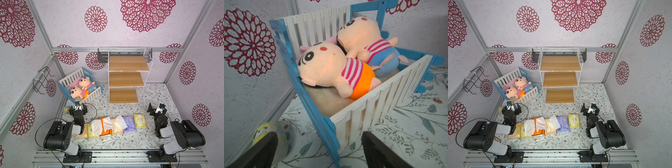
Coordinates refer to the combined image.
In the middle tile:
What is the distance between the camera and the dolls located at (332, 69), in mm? Somewhere near 181 mm.
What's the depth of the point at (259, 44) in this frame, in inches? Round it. Maybe 10 in.
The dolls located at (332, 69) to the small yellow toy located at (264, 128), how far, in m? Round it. ~0.17 m
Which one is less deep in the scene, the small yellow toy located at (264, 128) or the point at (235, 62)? The small yellow toy located at (264, 128), it seems.
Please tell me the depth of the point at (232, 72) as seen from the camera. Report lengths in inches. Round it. The point at (232, 72) sits about 8 in away.
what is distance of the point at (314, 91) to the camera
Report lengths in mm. I'd say 209 mm.
